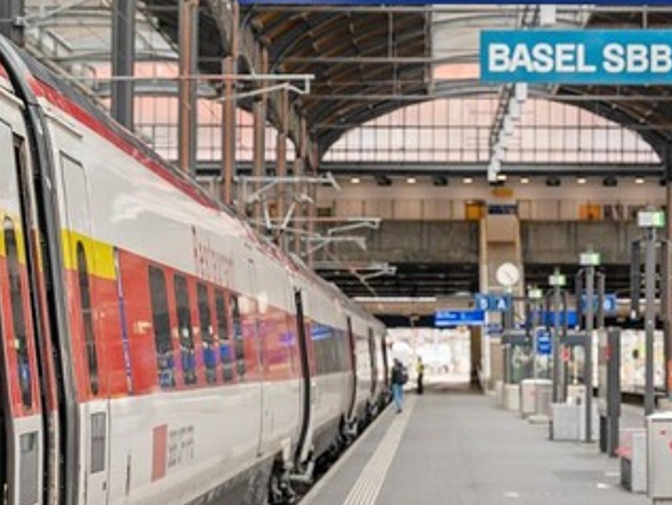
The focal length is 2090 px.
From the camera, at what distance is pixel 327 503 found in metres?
27.1

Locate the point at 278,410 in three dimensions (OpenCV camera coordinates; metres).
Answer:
(-0.64, 1.77, 23.49)

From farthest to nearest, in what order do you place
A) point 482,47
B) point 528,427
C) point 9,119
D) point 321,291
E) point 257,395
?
point 528,427
point 321,291
point 482,47
point 257,395
point 9,119

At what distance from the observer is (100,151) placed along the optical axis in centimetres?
1236

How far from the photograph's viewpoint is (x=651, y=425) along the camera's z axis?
83.2 ft

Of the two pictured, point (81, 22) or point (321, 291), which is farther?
point (81, 22)

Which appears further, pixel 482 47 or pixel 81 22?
pixel 81 22

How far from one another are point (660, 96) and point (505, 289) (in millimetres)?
9328

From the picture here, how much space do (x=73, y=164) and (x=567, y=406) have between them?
36.9 metres

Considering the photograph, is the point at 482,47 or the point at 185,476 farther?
the point at 482,47

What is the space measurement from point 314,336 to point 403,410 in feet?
148

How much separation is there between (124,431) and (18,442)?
10.1ft

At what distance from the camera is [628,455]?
29776mm

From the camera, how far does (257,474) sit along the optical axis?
21.9 meters

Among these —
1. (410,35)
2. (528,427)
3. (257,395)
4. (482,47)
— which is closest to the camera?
(257,395)

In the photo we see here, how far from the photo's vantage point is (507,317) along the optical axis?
78350mm

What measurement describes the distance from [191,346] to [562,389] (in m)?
40.0

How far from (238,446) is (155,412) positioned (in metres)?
5.81

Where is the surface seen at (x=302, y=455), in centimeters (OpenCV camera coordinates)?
(-45, 264, 2740)

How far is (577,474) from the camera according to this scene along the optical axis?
111 feet

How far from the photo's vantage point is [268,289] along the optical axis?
24.1 meters

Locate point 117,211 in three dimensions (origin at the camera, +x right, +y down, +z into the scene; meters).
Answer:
(-1.33, -0.25, 12.71)

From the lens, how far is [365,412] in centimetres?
5472
